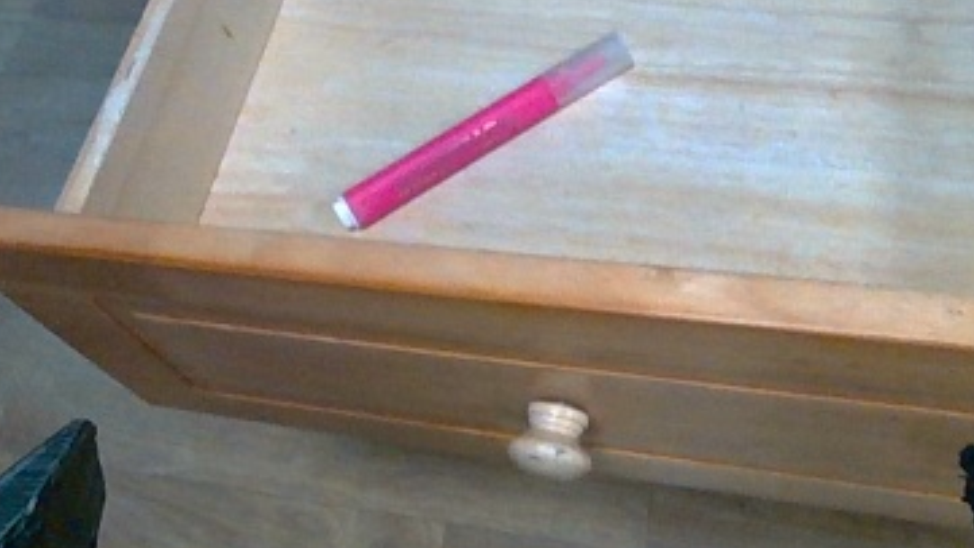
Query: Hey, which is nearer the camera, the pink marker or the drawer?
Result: The drawer.
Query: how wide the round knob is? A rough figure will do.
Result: 2 centimeters.
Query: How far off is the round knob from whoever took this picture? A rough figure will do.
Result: 31 centimeters.
